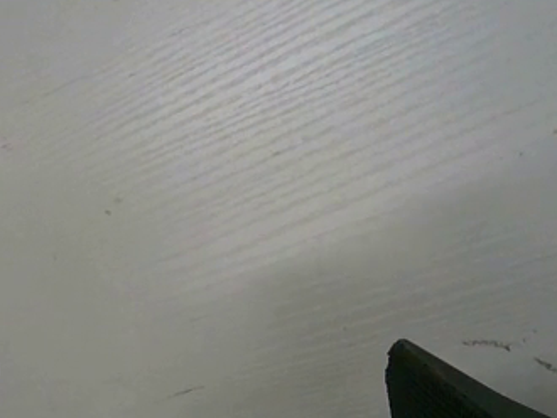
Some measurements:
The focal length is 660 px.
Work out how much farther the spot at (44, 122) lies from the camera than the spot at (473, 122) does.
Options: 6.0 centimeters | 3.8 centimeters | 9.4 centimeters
3.8 centimeters
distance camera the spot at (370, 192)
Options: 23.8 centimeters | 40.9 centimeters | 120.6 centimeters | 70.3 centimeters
23.8 centimeters
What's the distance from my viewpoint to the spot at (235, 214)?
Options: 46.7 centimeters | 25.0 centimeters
25.0 centimeters
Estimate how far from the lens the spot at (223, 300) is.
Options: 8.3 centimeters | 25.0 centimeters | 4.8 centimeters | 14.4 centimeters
25.0 centimeters
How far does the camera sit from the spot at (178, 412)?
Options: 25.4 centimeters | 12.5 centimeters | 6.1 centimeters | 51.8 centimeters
25.4 centimeters
